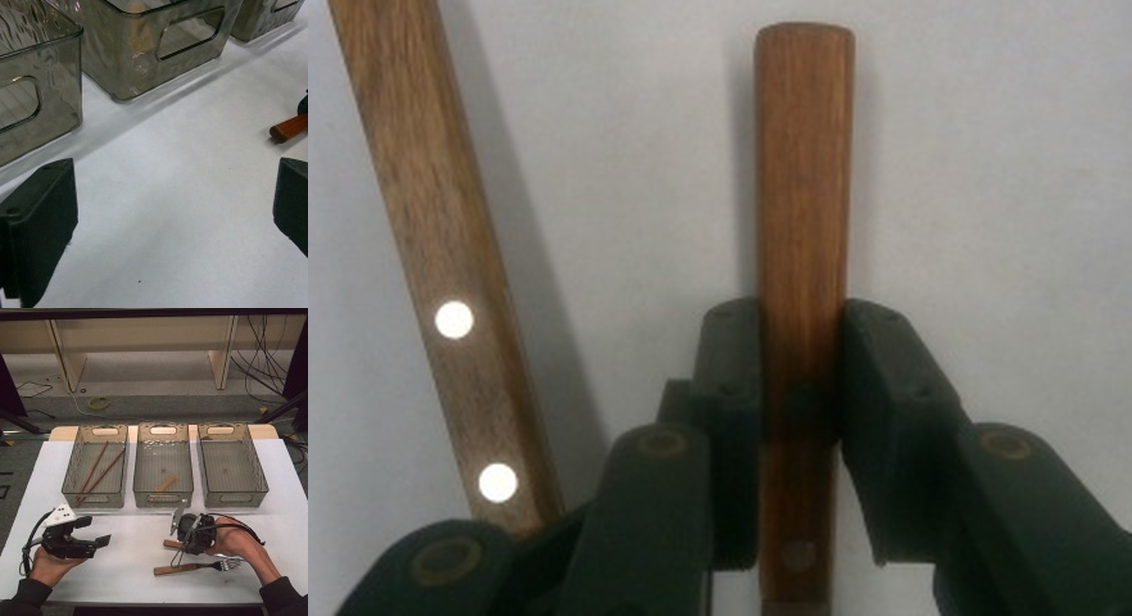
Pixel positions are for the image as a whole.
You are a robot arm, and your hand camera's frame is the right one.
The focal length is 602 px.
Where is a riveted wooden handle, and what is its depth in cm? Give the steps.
Location: (436, 253)
Edges: (402, 261), (495, 235)
Size in pixels = √((495 − 402)² + (261 − 235)²) = 97 px
Real size ≈ 1.5 cm
Depth = focal length × real size / size in pixels = 602 × 1.5 / 97 = 9.3 cm
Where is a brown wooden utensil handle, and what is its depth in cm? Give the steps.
Location: (799, 170)
Edges: (762, 329), (840, 329)
Size in pixels = 840 − 762 = 78 px
Real size ≈ 1.1 cm
Depth = focal length × real size / size in pixels = 602 × 1.1 / 78 = 8.5 cm
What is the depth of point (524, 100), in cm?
10.9
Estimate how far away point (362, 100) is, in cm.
9.7
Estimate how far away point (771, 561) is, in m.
0.09
